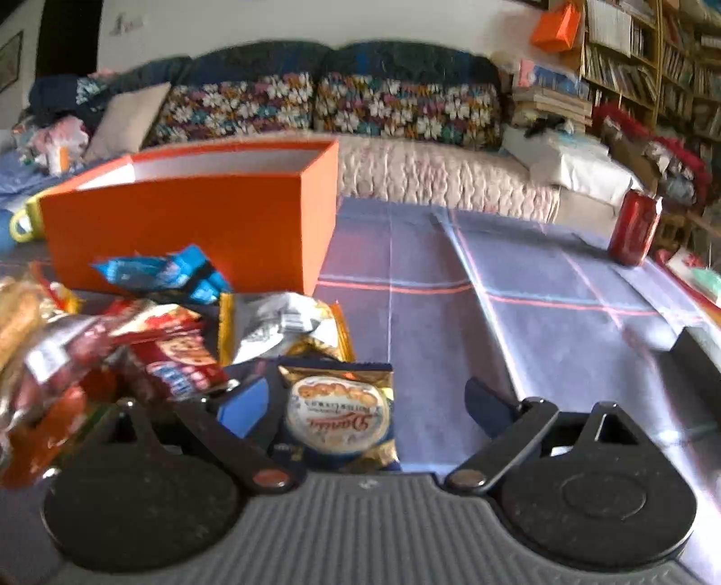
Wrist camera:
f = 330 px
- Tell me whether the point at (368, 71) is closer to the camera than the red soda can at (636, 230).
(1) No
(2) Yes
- 1
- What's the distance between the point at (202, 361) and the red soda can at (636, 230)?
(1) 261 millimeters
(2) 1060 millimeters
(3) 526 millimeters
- 3
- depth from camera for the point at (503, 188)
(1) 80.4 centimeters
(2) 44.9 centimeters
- 1
